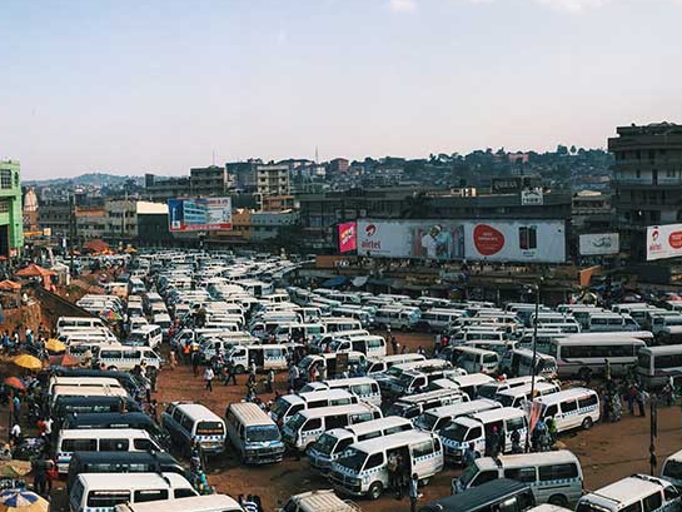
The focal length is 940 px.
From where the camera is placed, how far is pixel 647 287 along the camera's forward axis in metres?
63.7

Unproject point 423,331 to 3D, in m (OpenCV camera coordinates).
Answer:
(4.08, 3.89, 49.90)

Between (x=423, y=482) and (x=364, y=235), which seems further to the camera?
(x=364, y=235)

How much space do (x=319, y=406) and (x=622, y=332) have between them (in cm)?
1753

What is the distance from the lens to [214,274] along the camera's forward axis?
2877 inches

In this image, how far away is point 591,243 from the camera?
208 feet

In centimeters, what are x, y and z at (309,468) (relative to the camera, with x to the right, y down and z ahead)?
(-83, 553, 2452)

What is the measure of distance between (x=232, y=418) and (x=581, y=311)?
2615cm

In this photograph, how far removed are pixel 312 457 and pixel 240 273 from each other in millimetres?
52311

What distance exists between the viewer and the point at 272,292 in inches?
2479

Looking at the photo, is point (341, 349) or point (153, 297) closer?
point (341, 349)

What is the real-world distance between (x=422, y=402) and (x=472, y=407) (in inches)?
86.7

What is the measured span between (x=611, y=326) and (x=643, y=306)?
267 inches

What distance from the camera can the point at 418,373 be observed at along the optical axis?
3253cm

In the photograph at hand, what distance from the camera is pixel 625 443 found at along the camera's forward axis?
28232 millimetres

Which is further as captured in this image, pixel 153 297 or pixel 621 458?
pixel 153 297

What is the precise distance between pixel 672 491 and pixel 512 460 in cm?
310

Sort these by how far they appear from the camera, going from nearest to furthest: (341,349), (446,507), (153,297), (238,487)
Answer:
(446,507) → (238,487) → (341,349) → (153,297)

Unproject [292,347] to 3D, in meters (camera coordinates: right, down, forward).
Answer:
(-2.06, 3.79, 39.18)

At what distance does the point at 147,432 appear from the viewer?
917 inches

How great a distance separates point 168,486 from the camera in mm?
18734

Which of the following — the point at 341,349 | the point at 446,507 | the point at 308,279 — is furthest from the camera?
the point at 308,279

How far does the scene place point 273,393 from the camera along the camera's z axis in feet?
113
